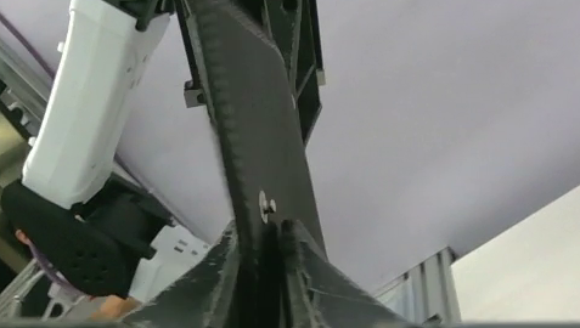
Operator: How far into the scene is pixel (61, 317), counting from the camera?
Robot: It's roughly 58.7 centimetres from the lens.
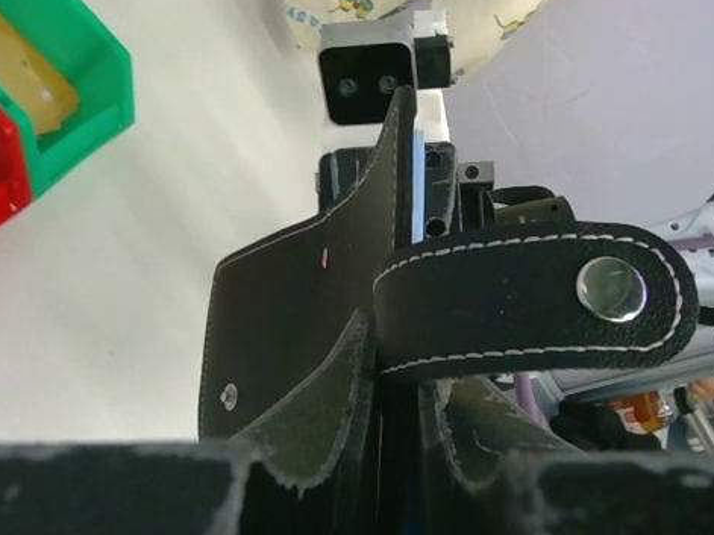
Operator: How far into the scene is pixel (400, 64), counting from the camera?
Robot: It's roughly 28.4 centimetres from the lens.
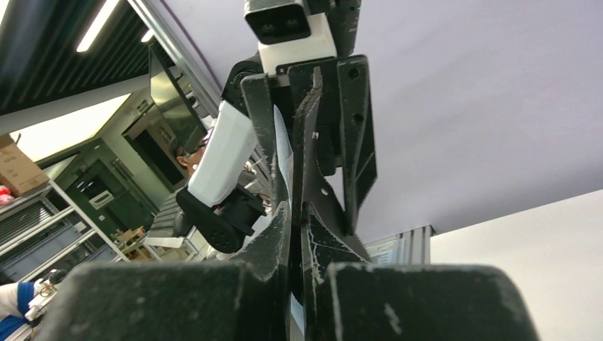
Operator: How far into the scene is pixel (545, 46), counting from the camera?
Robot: It's roughly 50.1 centimetres from the lens.
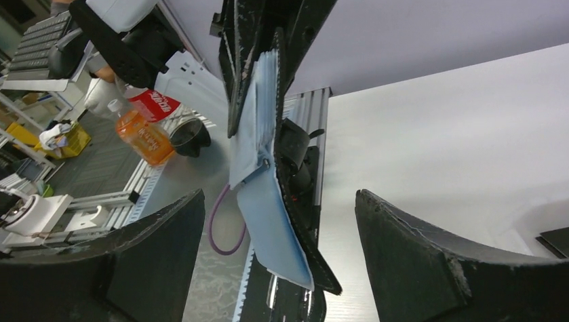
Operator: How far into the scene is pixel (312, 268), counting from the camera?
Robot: It's roughly 14.8 centimetres from the lens.
